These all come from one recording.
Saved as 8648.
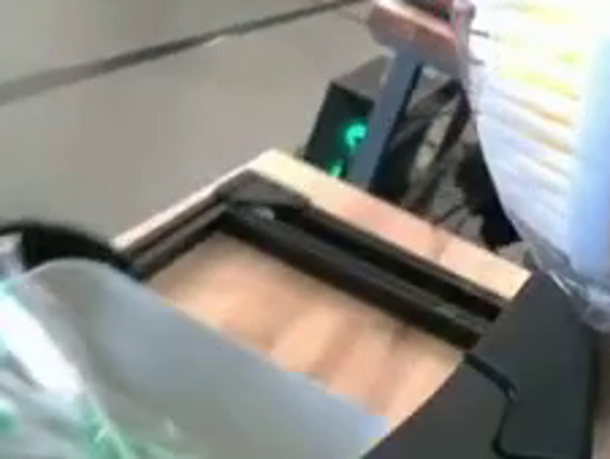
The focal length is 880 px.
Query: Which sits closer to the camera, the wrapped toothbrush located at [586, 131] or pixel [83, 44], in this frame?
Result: the wrapped toothbrush located at [586, 131]
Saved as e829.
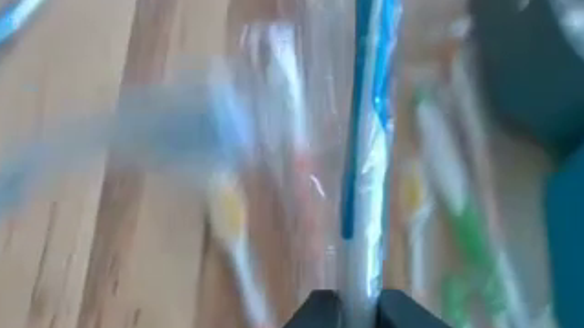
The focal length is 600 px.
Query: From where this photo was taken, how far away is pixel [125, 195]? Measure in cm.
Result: 25.1 centimeters
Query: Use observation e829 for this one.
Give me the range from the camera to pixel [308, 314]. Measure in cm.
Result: 9.1 centimeters
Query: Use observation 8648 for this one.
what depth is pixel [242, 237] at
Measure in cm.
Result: 70.2 centimeters
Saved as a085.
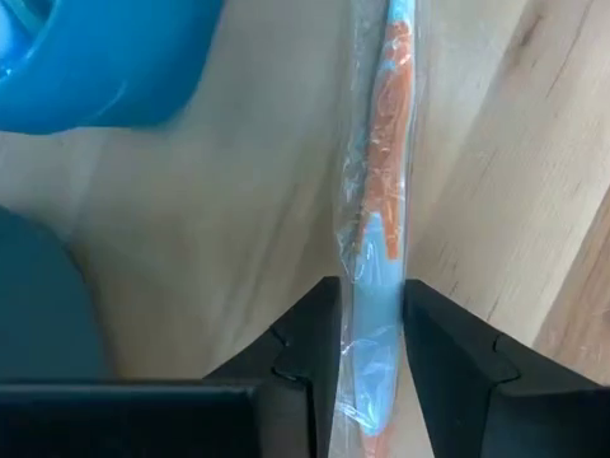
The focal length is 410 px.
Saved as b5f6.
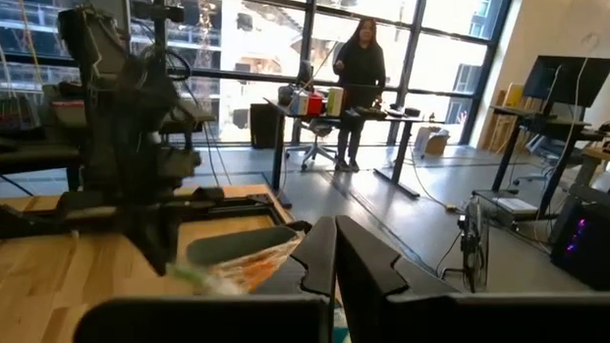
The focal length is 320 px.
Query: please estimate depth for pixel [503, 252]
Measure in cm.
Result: 240.7 centimeters
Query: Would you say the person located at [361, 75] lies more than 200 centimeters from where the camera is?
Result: yes
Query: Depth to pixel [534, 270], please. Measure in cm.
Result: 222.9 centimeters
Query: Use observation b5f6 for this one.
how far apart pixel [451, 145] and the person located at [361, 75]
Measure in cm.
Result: 306.3 centimeters
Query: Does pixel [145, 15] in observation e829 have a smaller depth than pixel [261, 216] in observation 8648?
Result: yes
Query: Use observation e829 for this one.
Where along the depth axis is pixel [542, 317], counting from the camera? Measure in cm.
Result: 26.7 centimeters
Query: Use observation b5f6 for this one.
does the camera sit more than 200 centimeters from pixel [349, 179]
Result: yes
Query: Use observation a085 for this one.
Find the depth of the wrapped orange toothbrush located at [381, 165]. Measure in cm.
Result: 10.5 centimeters
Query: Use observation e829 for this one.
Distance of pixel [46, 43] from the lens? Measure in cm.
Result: 27.2 centimeters
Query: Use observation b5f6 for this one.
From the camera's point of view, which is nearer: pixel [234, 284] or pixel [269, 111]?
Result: pixel [234, 284]
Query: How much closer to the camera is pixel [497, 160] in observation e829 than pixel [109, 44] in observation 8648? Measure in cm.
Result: 304.8 centimeters
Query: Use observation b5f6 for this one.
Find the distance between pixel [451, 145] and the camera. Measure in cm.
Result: 528.3 centimeters
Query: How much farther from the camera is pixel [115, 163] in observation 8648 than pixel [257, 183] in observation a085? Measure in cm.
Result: 250.6 centimeters
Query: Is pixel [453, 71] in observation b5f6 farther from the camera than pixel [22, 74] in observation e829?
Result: yes
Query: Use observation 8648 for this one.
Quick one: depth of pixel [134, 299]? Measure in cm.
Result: 47.4 centimeters
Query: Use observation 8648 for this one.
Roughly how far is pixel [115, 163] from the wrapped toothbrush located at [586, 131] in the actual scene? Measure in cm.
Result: 260.3 centimeters
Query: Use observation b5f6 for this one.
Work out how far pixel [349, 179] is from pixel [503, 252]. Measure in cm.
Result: 159.6 centimeters
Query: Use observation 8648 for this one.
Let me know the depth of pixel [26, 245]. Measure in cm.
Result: 53.4 centimeters
